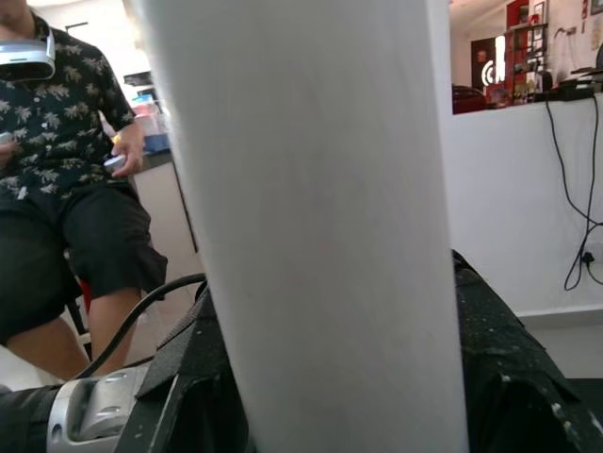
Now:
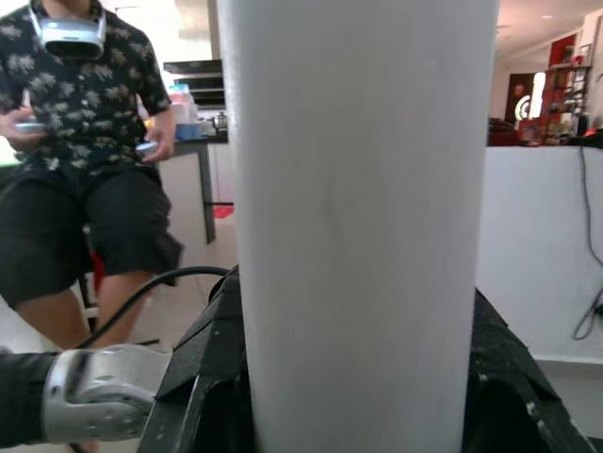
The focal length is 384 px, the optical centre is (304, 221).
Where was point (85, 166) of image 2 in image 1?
[55, 190]
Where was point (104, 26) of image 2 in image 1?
[52, 45]
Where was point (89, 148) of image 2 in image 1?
[56, 172]
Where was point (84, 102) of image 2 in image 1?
[43, 125]
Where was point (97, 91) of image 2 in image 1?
[55, 111]
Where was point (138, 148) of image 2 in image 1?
[106, 164]
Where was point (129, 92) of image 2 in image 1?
[89, 109]
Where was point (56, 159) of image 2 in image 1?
[23, 188]
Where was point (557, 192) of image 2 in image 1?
[527, 149]
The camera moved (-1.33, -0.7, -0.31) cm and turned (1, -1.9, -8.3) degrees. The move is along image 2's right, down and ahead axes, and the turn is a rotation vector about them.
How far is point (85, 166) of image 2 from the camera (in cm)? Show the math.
Same point in image 1: (55, 190)
Lens distortion: small
Corrected for the turn = (55, 190) rotated by (-1, 1.9, 8.3) degrees = (80, 163)
Shift in x = 80 − 85 = -5 px, too small to triangulate
Depth by eye ≈ 113.2 cm
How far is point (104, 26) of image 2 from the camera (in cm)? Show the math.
Same point in image 1: (52, 45)
Lens distortion: small
Corrected for the turn = (52, 45) rotated by (-1, 1.9, 8.3) degrees = (98, 24)
Shift in x = 98 − 104 = -6 px, too small to triangulate
Depth by eye ≈ 108.9 cm
